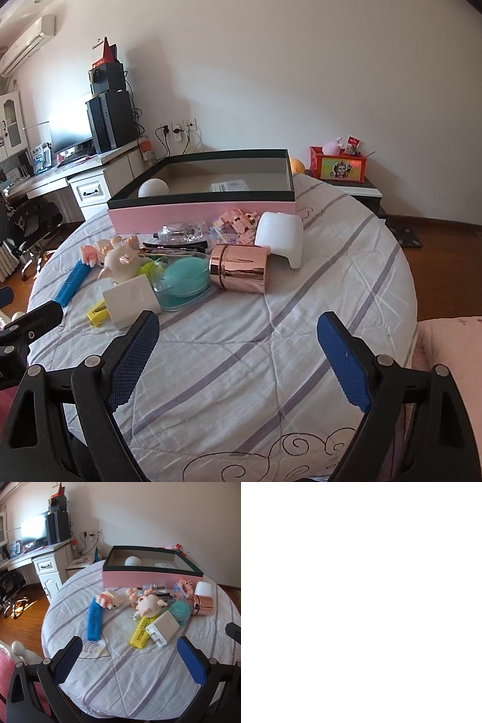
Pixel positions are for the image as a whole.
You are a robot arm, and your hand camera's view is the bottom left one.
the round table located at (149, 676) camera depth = 126 millimeters
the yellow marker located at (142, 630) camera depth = 177 millimeters
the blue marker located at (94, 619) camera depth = 197 millimeters
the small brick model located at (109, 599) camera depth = 216 millimeters
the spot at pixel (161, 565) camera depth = 319 millimeters
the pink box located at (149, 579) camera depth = 273 millimeters
